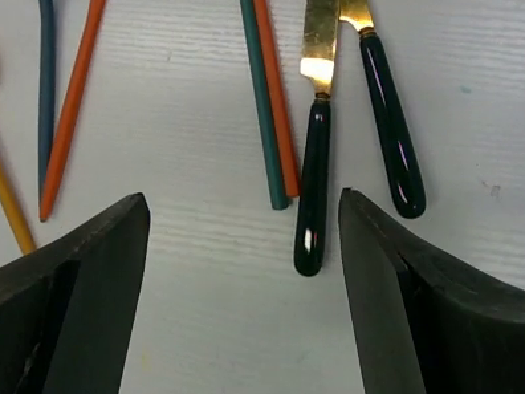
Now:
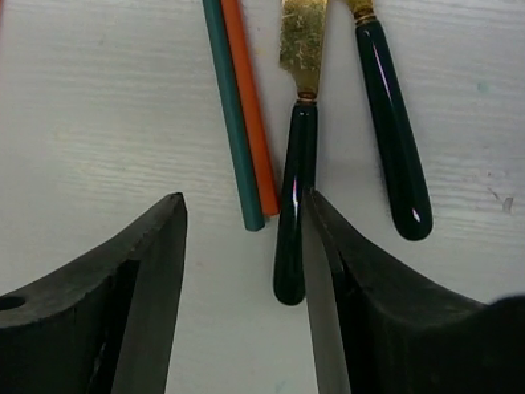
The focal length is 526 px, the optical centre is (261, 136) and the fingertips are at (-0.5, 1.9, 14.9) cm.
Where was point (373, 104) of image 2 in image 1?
[374, 103]
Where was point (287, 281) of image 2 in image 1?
[305, 254]
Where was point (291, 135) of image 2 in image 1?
[309, 128]
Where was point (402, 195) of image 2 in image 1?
[399, 180]
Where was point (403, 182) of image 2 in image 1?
[400, 169]
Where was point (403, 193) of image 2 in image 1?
[400, 178]
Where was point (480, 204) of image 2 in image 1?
[470, 191]
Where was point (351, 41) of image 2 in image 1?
[358, 54]
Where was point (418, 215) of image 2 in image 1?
[412, 196]
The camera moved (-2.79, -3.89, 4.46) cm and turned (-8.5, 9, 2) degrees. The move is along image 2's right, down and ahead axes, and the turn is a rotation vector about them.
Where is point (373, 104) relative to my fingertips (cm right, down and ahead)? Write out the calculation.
Same point in image 1: (374, 103)
Lens distortion: small
Corrected for the turn = (374, 103) rotated by (8.5, -9, -2) degrees = (288, 22)
Disparity in x = 288 - 373 = -85 px
Pixels from centre = 288 - 261 = 27 px
Depth = (focal length * move right - pixels from centre * move ahead) / disparity = (526 * (-2.79) - 27 * 4.46) / (-85) = (-1467.54 - 120.42) / (-85) = -1587.96 / (-85) = 18.7 cm
Right of the camera = (x - centre x) * depth / focal length = (373 - 261) * 18.7 / 526 = 4.0 cm
Down from the camera = (y - centre y) * depth / focal length = (104 - 136) * 18.7 / 526 = -1.1 cm
Offset = (right, down, depth) - fingertips = (4.0, -1.1, 18.7) - (-0.5, 1.9, 14.9) = (4.5, -3.0, 3.8) cm
Between the fingers? no
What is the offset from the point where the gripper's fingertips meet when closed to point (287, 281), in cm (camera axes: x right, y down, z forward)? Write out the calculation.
Same point in image 1: (305, 254)
Lens distortion: small
Corrected for the turn = (305, 254) rotated by (8.5, -9, -2) degrees = (225, 174)
Disparity in y = 174 - 281 = -107 px
Pixels from centre = 174 - 136 = 38 px
Depth = (focal length * move down - pixels from centre * move ahead) / disparity = (526 * (-3.89) - 38 * 4.46) / (-107) = (-2046.14 - 169.48) / (-107) = -2215.62 / (-107) = 20.7 cm
Right of the camera = (x - centre x) * depth / focal length = (287 - 261) * 20.7 / 526 = 1.0 cm
Down from the camera = (y - centre y) * depth / focal length = (281 - 136) * 20.7 / 526 = 5.7 cm
Offset = (right, down, depth) - fingertips = (1.0, 5.7, 20.7) - (-0.5, 1.9, 14.9) = (1.5, 3.8, 5.8) cm
Between the fingers? no
